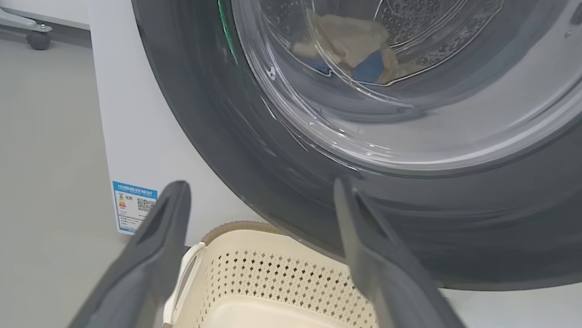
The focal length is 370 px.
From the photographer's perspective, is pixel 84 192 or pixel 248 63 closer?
pixel 248 63

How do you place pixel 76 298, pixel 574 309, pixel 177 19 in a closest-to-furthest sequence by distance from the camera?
1. pixel 177 19
2. pixel 76 298
3. pixel 574 309

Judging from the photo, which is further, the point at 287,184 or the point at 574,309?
the point at 574,309

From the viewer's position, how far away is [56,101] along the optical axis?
29.80 inches

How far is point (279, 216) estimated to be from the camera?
0.359 meters

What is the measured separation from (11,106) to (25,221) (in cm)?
33.9

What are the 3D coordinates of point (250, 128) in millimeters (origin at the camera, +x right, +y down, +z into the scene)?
(-38, -33, 348)

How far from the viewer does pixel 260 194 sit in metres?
0.359

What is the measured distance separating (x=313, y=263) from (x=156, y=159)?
0.777ft

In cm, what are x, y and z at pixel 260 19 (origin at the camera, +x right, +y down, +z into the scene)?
(-2.8, -13.6, 33.4)

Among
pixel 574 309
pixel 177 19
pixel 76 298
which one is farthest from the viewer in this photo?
pixel 574 309

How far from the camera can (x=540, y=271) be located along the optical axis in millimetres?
278

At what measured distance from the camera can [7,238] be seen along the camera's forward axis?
1.651 feet

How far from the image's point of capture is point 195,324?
17.74 inches

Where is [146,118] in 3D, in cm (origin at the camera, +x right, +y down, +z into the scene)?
(-16.1, -5.0, 39.4)

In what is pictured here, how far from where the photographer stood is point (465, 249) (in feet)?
1.043

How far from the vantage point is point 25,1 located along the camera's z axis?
2.680 ft

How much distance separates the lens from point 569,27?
13.08 inches

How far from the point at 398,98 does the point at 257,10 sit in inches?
6.86

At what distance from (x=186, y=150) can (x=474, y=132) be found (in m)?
0.310

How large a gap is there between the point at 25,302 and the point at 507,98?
1.987 ft

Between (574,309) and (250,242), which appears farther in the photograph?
(574,309)

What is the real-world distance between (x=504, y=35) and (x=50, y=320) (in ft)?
1.952
